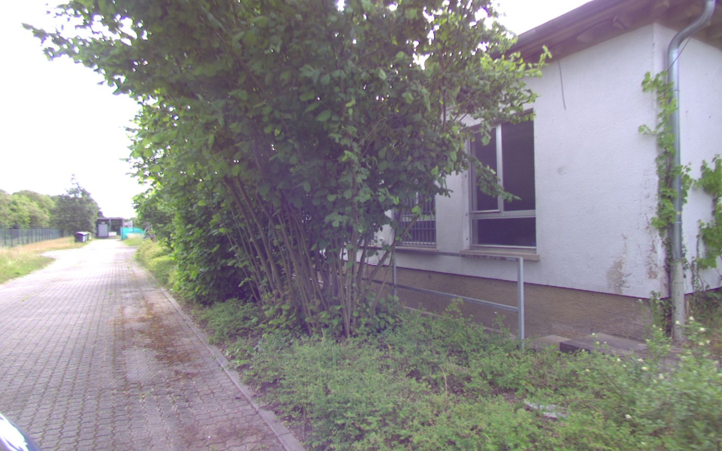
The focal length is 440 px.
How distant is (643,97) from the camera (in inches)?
212

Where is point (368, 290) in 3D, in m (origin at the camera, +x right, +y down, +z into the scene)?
(0.19, 1.64, 11.55)

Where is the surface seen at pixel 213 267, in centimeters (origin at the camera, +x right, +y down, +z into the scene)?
(-225, 63, 680)

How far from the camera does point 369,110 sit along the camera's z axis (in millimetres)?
3796

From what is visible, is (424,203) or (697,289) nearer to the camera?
(424,203)

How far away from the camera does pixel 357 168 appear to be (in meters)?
4.53

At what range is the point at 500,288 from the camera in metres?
7.51

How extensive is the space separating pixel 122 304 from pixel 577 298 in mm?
8541

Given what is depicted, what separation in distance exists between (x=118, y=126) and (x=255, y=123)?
14.6 feet

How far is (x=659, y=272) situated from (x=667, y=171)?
3.91 feet

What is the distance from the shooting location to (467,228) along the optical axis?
27.1 ft

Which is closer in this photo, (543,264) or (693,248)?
(693,248)

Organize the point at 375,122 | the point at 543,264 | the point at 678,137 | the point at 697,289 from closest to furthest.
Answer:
the point at 375,122 < the point at 678,137 < the point at 697,289 < the point at 543,264

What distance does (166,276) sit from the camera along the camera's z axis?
491 inches

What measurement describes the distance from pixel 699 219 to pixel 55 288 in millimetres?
14938

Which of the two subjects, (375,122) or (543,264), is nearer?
(375,122)

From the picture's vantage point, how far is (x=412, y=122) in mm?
4663

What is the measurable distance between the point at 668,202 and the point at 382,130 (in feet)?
12.3

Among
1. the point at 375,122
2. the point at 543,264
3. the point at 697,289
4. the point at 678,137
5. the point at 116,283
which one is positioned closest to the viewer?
the point at 375,122

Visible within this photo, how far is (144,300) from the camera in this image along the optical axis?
9.93 meters

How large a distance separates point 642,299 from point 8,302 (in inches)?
492

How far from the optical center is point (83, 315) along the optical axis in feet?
26.4

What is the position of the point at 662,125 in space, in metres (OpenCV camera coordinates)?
(3.65, -1.17, 5.26)
